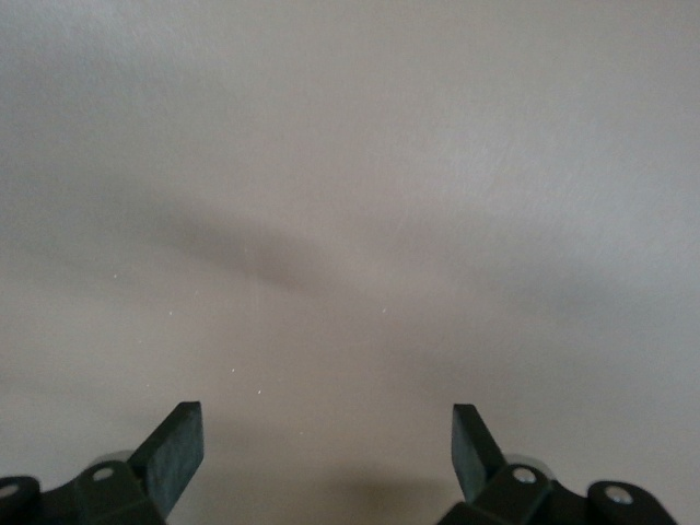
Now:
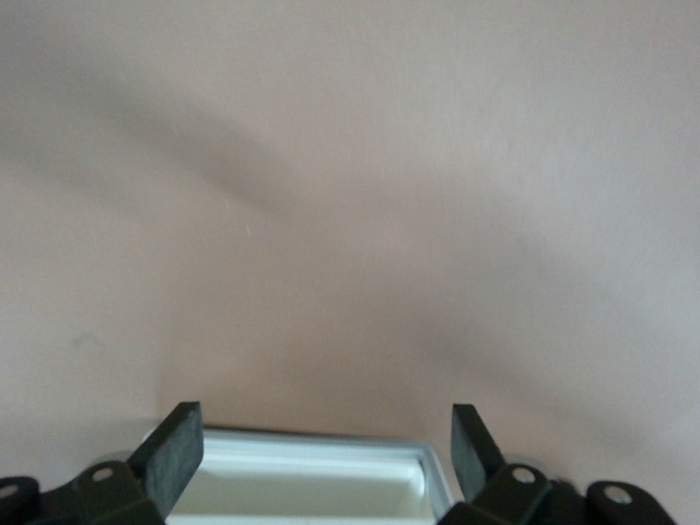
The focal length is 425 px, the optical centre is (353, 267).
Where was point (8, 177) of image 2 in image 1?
[22, 384]
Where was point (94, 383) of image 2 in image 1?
out of view
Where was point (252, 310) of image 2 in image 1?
[277, 468]
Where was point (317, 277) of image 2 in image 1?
[338, 423]
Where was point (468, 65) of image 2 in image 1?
[447, 190]
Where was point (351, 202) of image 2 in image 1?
[357, 344]
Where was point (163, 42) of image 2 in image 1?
[145, 236]
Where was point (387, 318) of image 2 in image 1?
[423, 453]
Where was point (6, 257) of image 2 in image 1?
[27, 458]
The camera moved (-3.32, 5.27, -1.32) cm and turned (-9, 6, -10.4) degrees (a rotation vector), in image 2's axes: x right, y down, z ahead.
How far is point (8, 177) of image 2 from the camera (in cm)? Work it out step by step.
Match in image 1: (22, 384)
Lens distortion: small
With the camera's turn undone = (22, 384) rotated by (9, -6, 10.4) degrees = (-59, 253)
Shift in y = 253 - 177 = 76 px
Pixels from centre = 253 - 267 = -14 px
Depth = (focal length * move down - pixels from centre * move ahead) / shift = (425 * 5.27 - (-14) * (-1.32)) / 76 = (2239.75 - 18.48) / 76 = 2221.27 / 76 = 29.2 cm
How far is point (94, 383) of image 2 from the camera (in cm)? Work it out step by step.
Match in image 1: out of view, so can't triangulate
Depth ~ 37.5 cm
